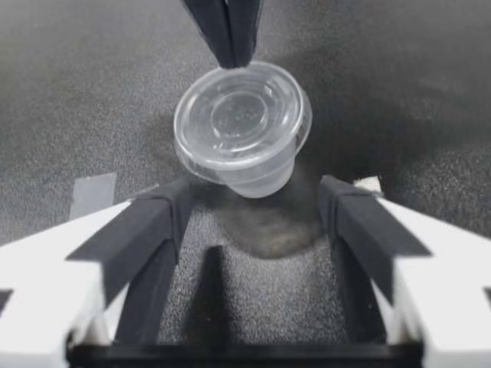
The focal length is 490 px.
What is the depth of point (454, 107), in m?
0.173
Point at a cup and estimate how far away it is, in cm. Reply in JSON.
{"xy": [242, 126], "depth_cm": 14.2}
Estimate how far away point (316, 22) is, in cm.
21.0
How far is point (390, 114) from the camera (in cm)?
17.8
